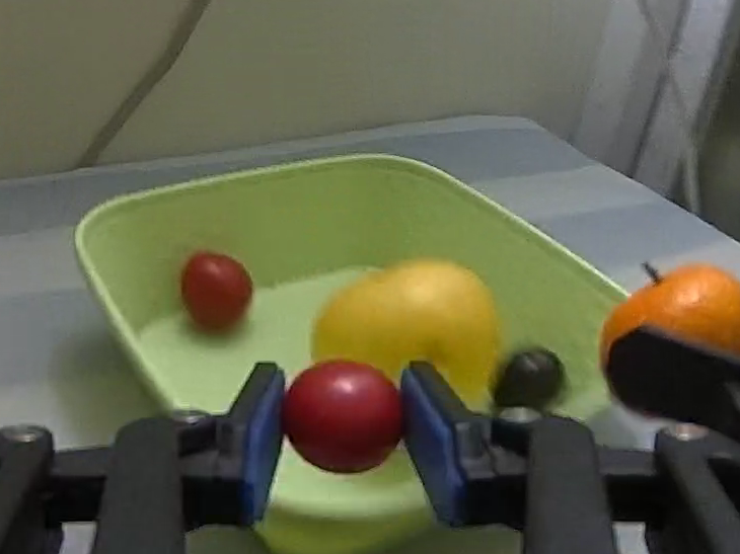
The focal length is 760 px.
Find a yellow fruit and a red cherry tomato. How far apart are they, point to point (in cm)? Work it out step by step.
Yellow fruit: at (434, 312), depth ~ 23.6 cm
Red cherry tomato: at (344, 407), depth ~ 13.5 cm
Gap in the image plane ~ 2.7 cm
Depth gap = 23.6 - 13.5 = 10.1 cm
Straight-line distance = sqrt(gap in the image plane**2 + depth gap**2) = sqrt(2.7**2 + 10.1**2) = 10.5 cm
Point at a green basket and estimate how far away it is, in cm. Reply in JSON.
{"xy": [310, 225], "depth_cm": 34.4}
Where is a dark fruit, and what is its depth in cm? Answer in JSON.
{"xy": [529, 380], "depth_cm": 26.8}
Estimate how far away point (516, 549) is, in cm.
23.0
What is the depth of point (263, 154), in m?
0.488
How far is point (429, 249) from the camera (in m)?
0.350
